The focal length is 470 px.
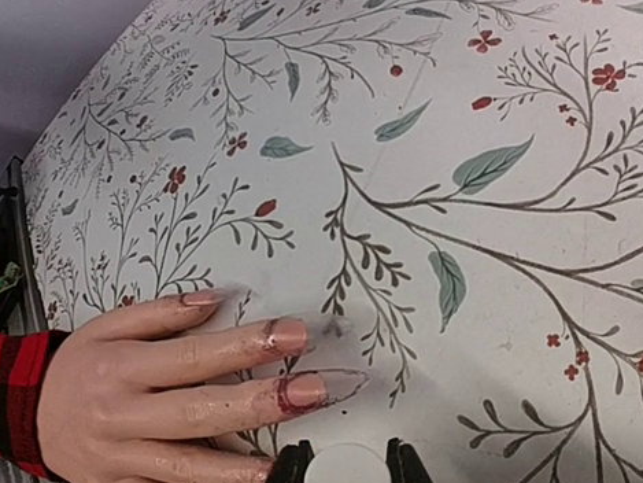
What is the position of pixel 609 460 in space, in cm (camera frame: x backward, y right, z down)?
(-9.4, 7.2, 5.6)

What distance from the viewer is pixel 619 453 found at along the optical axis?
0.307ft

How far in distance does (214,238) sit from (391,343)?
10.5cm

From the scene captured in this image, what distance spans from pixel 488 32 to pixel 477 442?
162 millimetres

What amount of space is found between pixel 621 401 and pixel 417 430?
5.8 centimetres

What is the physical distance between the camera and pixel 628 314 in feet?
0.351

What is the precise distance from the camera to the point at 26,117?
0.519 meters

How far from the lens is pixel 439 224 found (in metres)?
0.153

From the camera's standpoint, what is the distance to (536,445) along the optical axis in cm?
10.7

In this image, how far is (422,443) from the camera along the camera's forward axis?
0.406 ft

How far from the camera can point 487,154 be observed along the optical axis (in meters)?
0.155

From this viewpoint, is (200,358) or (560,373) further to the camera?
(200,358)

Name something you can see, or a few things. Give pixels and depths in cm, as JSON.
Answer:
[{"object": "round white cap", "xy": [347, 480], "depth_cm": 8.0}]

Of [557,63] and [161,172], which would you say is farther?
[161,172]

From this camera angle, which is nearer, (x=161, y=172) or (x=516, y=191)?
(x=516, y=191)

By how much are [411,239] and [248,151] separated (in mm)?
108

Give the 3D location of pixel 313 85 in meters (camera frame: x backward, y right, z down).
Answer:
(-0.226, -0.004, -0.078)

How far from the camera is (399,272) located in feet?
0.504
